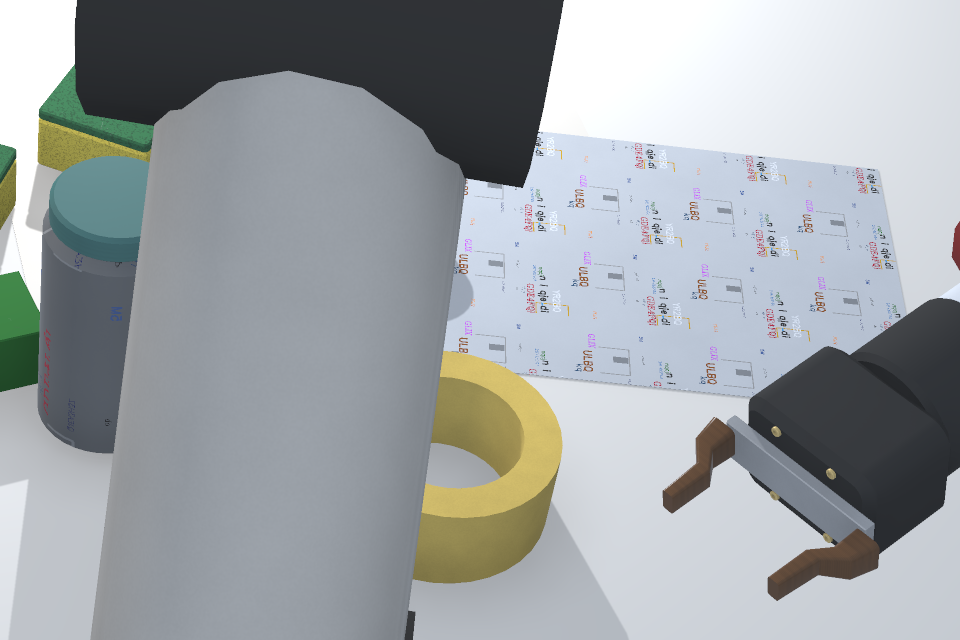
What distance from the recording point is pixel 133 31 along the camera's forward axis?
0.555m

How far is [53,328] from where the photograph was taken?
3.815 ft

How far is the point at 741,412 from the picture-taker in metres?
1.303

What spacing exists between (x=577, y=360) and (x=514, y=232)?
0.106 meters

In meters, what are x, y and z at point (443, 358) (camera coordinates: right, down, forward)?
(-0.019, 0.020, 1.230)

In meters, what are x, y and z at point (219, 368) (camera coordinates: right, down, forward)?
(-0.061, 0.011, 0.567)

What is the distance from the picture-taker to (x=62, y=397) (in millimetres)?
1187

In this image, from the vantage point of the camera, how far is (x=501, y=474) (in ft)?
4.070

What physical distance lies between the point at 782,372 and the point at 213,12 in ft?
2.678

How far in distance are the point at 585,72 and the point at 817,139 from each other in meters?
0.149

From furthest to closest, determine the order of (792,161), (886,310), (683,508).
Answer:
(792,161)
(886,310)
(683,508)

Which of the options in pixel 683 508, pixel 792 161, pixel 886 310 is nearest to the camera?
pixel 683 508

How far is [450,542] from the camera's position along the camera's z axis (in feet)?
3.820

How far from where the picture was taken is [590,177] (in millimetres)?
1429

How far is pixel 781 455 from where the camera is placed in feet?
3.557

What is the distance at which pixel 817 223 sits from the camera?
1.429 metres

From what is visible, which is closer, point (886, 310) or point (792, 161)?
point (886, 310)

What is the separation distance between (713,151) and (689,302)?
0.461ft

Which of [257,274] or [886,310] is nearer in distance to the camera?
[257,274]

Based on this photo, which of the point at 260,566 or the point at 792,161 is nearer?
the point at 260,566

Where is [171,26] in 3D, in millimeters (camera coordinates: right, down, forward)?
(-71, -67, 554)

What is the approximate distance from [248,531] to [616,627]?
63.2cm

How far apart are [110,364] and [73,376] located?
0.022 metres
